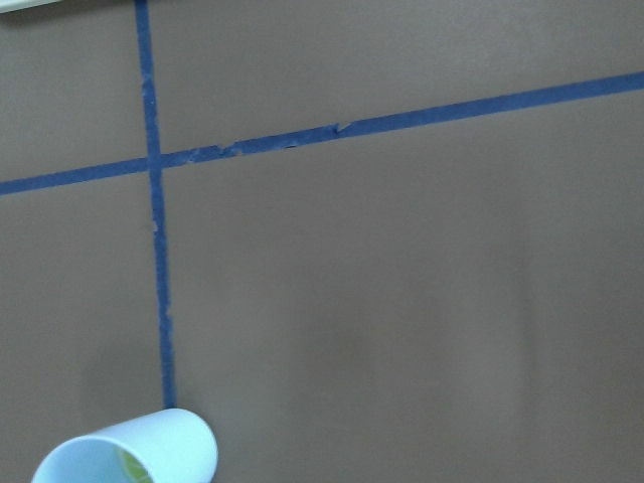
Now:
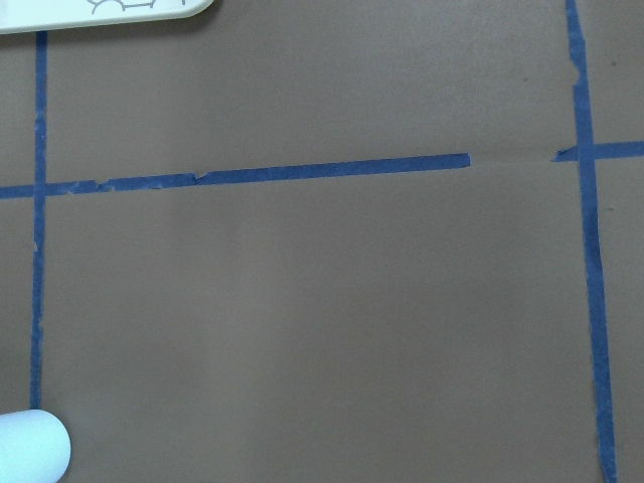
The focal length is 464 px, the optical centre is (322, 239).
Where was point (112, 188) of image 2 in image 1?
[239, 152]
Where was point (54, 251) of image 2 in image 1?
[178, 228]
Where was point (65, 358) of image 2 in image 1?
[202, 349]
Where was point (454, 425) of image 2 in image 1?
out of view
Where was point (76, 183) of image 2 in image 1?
[197, 150]
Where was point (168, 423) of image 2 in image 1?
[331, 413]
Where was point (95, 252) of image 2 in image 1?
[225, 225]
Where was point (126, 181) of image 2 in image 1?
[254, 142]
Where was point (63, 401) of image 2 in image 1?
[204, 398]
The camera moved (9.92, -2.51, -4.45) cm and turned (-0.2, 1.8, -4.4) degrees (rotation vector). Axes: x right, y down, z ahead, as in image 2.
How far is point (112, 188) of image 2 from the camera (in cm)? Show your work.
In image 1: (239, 152)
Lens distortion: small
Without the rotation = (239, 152) rotated by (0.2, -1.8, 4.4) degrees = (231, 143)
Shift in x = 231 - 112 = 119 px
Pixels from centre = 231 - 322 = -91 px
Depth = (focal length * move right - pixels from centre * move ahead) / shift = (464 * 9.92 - (-91) * (-4.45)) / 119 = (4602.88 - 404.95) / 119 = 4197.93 / 119 = 35.3 cm
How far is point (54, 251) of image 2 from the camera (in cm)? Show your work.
In image 1: (178, 228)
Lens distortion: small
Without the rotation = (178, 228) rotated by (0.2, -1.8, 4.4) degrees = (163, 215)
Shift in x = 163 - 54 = 109 px
Pixels from centre = 163 - 322 = -159 px
Depth = (focal length * move right - pixels from centre * move ahead) / shift = (464 * 9.92 - (-159) * (-4.45)) / 109 = (4602.88 - 707.55) / 109 = 3895.33 / 109 = 35.7 cm
